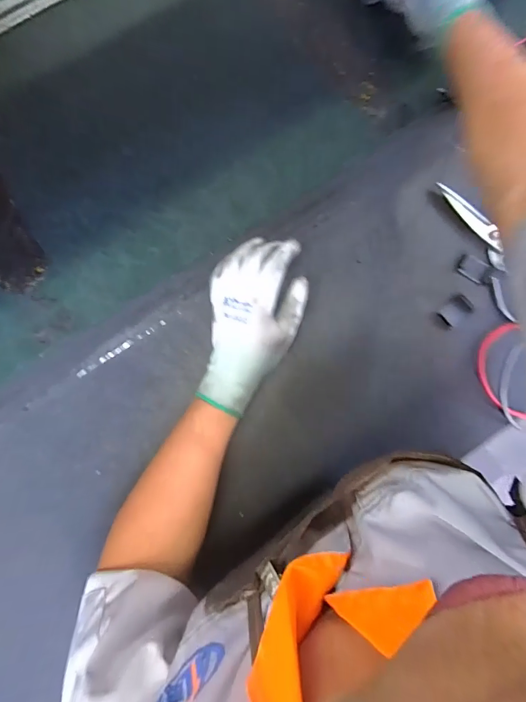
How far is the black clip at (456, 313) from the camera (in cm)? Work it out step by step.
Endpoints: (437, 323), (466, 296)
Physical span ≈ 4.4 cm
Span in pixels = √((466 − 437)² + (323 − 296)²) = 40 px
Focal length ≈ 370 px
Distance from the camera = focal length × physical span / span in pixels = 370 × 4.4 / 40 = 40.7 cm
